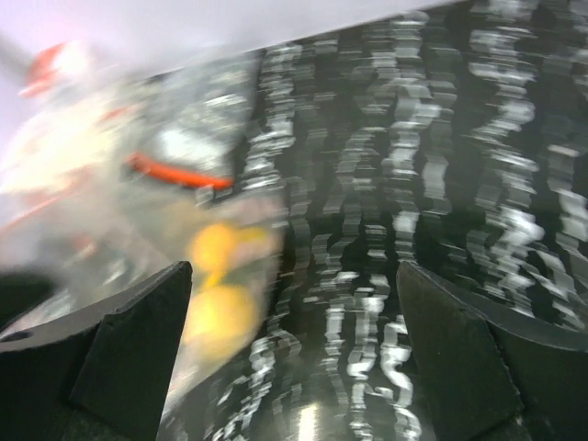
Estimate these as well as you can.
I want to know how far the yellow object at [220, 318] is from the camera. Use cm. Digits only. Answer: 35.7
